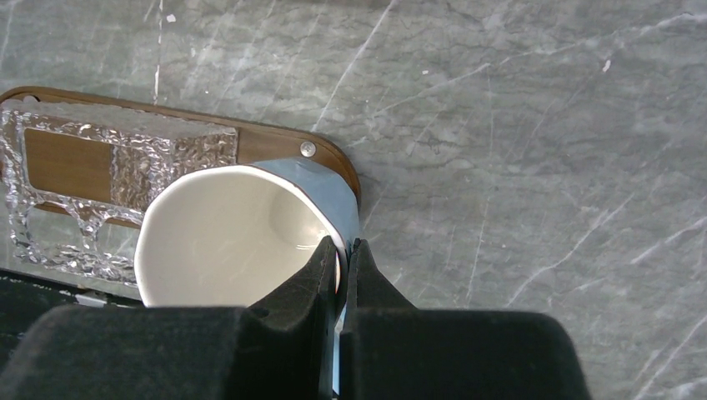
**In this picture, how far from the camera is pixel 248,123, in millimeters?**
~266mm

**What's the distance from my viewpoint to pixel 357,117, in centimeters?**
~28.4cm

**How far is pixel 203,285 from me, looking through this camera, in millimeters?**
~161mm

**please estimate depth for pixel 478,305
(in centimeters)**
~31.0cm

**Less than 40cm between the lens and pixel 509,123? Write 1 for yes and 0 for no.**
1

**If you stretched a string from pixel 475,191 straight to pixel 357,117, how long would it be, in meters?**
~0.111m

